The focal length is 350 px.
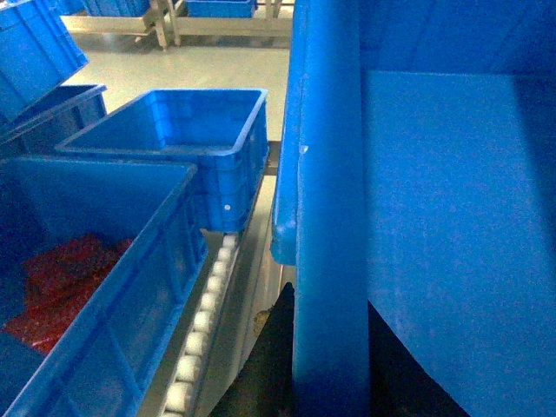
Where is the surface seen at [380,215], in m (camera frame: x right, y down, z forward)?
(0.068, 0.000, 0.254)

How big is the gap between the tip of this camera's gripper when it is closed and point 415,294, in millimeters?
151

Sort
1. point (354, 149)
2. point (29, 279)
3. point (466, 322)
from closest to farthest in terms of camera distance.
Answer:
point (354, 149)
point (466, 322)
point (29, 279)

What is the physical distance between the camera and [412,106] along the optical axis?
28.9 centimetres

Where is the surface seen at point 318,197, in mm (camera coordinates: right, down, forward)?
(7, -4, 80)

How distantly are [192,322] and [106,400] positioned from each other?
17.8cm

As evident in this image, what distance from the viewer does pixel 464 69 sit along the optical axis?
28.4cm

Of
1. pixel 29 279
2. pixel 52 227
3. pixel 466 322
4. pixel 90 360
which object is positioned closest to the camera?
pixel 466 322

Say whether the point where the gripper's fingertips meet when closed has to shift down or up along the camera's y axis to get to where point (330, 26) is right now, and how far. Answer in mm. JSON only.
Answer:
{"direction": "up", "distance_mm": 82}

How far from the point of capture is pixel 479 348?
21.5 cm

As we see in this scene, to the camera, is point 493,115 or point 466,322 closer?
point 466,322

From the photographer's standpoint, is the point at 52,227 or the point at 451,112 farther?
the point at 52,227

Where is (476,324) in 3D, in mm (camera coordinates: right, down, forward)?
(121, 70, 221)

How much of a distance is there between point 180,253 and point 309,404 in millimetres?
464

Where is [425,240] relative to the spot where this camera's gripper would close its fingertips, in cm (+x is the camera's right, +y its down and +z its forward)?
(8.9, -0.5, 14.5)

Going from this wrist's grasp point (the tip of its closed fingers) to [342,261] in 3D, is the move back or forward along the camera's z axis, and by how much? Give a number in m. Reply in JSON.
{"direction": "back", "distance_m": 0.027}

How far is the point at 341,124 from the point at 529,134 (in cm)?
25.7

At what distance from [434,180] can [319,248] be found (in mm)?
217

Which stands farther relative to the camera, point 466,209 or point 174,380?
point 174,380

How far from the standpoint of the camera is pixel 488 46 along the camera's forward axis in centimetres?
24.7

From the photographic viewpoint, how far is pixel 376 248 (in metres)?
0.243

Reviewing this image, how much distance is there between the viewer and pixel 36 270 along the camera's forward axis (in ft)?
1.783

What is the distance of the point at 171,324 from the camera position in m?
0.477

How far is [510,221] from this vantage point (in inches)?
9.79

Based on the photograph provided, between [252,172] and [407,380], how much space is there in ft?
2.273

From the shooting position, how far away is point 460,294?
0.229 meters

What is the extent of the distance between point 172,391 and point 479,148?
1.380ft
